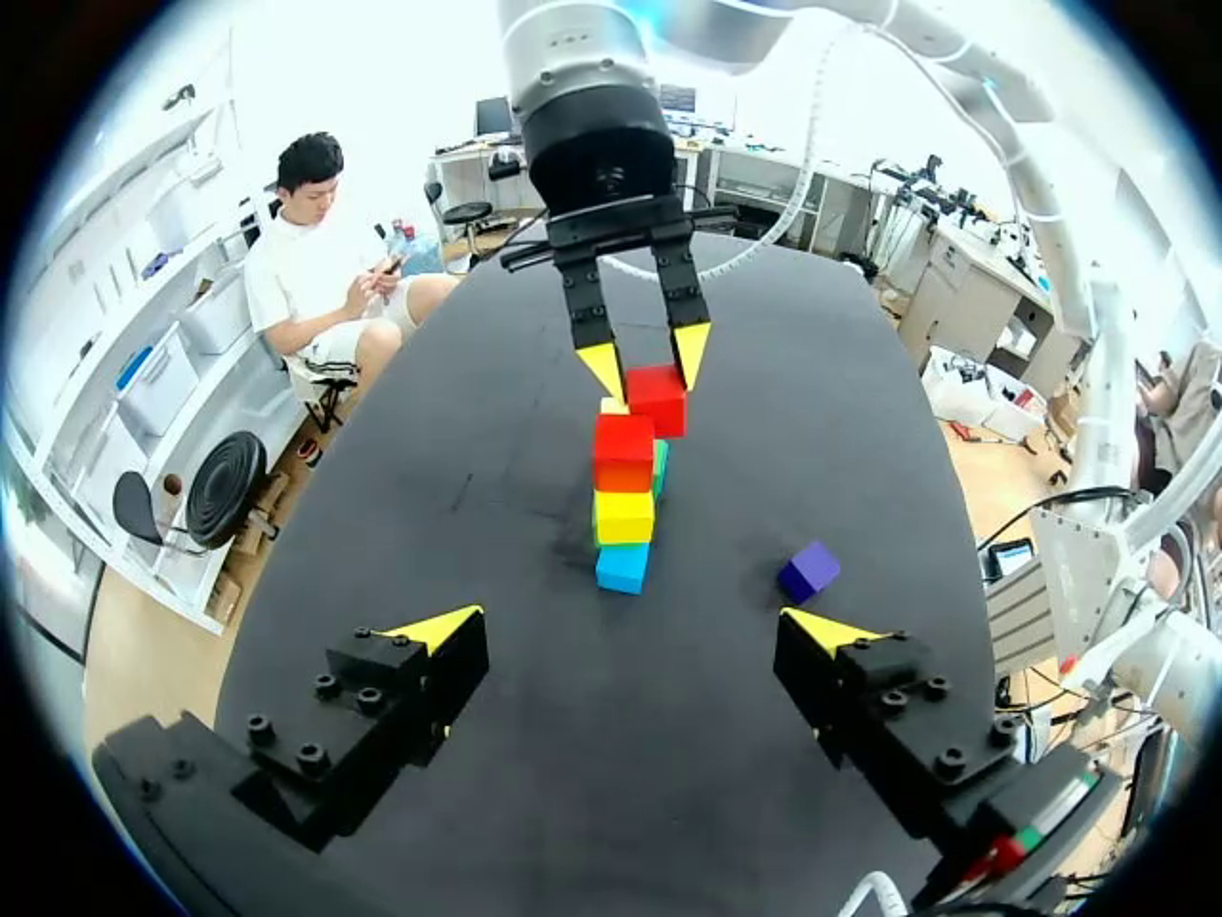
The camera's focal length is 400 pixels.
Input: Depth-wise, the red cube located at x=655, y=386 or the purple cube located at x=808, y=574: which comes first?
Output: the red cube
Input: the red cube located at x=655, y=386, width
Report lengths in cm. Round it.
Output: around 3 cm
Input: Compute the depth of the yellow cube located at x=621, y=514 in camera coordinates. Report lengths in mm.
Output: around 214 mm
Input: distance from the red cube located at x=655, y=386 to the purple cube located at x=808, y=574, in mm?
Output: around 165 mm
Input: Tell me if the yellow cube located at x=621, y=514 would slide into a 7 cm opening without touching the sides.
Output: yes
